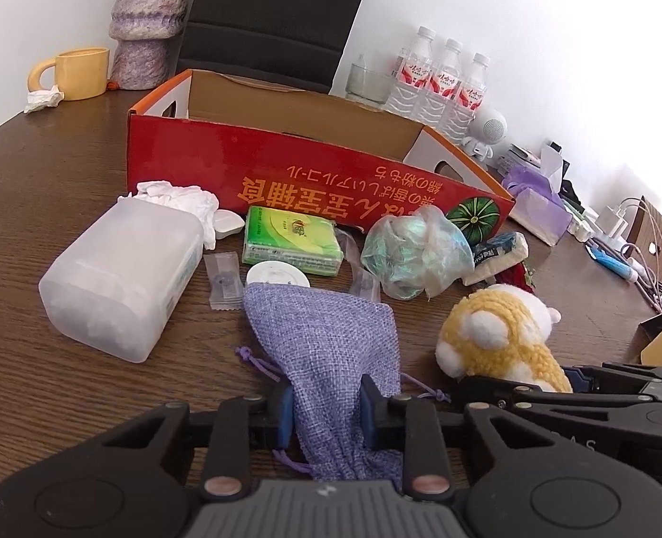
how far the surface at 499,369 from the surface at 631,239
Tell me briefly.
Roughly 977 mm in a straight line.
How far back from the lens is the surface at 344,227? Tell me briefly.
Roughly 298 mm from the viewpoint.
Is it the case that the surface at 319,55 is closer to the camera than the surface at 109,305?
No.
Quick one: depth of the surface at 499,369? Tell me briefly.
Somewhere near 181 mm.
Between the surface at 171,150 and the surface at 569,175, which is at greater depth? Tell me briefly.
That's the surface at 569,175.
